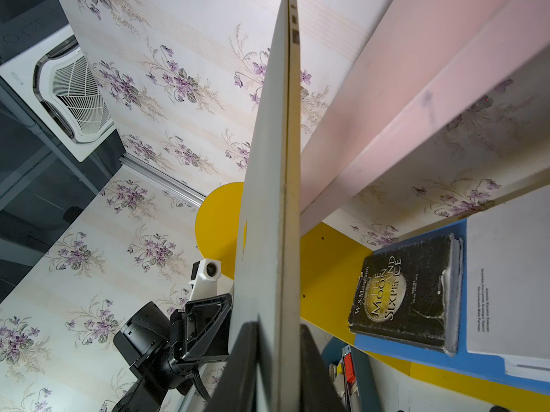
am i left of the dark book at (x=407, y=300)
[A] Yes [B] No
A
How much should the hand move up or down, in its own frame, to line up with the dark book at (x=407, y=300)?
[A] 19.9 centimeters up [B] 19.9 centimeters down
B
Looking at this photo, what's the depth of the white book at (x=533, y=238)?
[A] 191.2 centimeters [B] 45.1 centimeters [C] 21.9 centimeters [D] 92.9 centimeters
C
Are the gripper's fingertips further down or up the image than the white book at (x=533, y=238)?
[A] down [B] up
A
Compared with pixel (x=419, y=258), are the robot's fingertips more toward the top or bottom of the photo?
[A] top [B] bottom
B
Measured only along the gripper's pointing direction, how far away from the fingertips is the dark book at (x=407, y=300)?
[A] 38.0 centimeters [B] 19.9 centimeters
B
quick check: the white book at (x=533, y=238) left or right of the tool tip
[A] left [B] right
B
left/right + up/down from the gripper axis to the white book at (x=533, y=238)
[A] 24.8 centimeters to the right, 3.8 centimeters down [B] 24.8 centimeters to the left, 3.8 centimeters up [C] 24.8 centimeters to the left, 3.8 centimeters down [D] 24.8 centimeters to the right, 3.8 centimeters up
A
